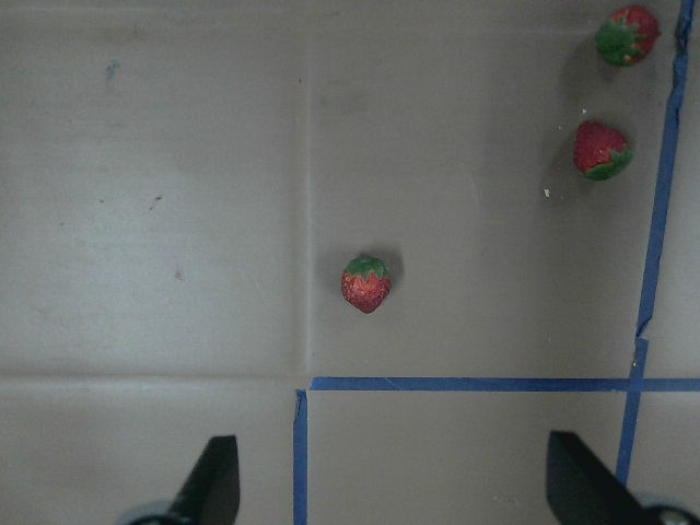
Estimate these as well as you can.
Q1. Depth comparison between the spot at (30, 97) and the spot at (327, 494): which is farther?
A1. spot at (327, 494)

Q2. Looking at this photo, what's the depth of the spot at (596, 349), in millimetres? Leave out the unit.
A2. 357

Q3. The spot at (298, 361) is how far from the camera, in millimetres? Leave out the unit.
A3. 356

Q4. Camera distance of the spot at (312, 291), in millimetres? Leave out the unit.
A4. 346

